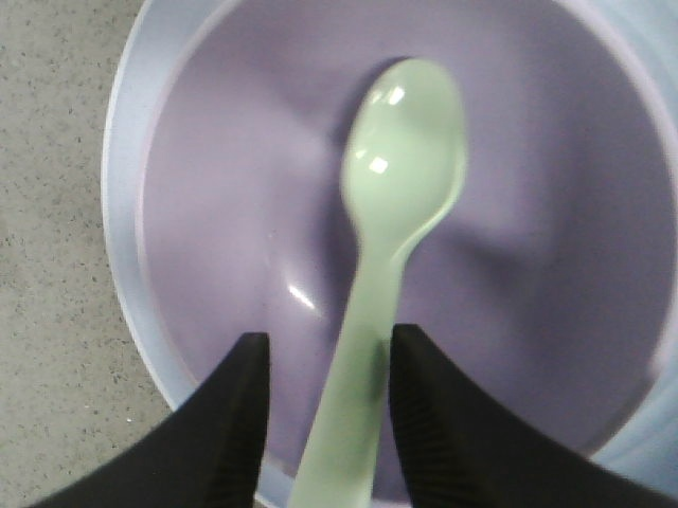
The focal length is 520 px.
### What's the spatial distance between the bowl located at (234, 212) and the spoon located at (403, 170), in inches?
2.1 in.

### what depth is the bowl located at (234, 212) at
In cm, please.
16.3 cm.

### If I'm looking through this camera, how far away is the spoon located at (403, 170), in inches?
5.9 in.

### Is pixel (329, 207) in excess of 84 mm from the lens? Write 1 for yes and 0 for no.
1

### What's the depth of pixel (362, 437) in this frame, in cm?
11.6 cm.

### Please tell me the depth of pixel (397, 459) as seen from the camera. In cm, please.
12.9 cm.

